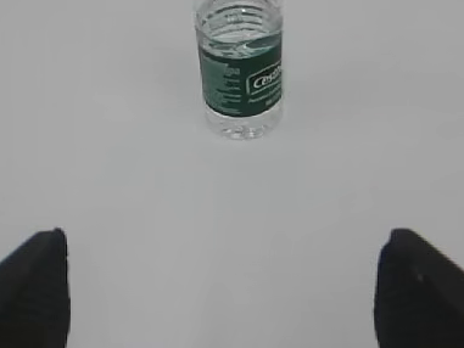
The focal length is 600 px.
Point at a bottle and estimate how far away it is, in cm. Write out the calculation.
Position in the image: (238, 0)
Endpoints: (195, 18), (280, 13)
Size in pixels = sqrt((280 - 195)^2 + (18 - 13)^2) = 85 px
Physical size ≈ 5.5 cm
Depth = focal length * physical size / size in pixels = 600 * 5.5 / 85 = 38.8 cm
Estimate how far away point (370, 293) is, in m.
0.350
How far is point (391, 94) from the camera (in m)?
0.472
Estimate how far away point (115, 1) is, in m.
0.574
